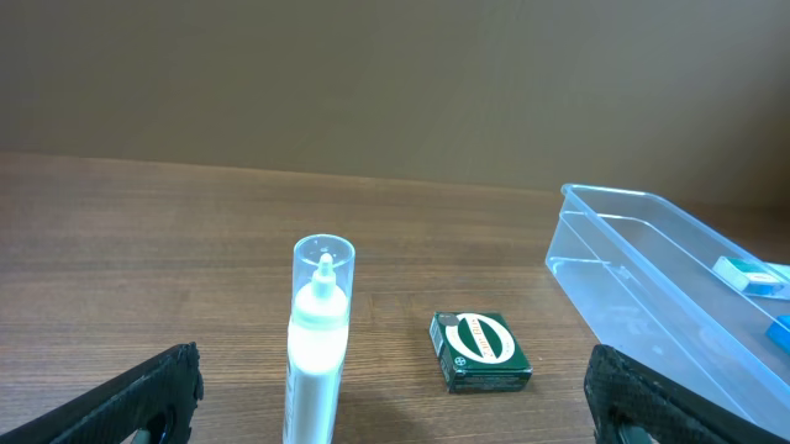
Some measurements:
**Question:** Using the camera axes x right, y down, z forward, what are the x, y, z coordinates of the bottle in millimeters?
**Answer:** (-44, 83, 190)

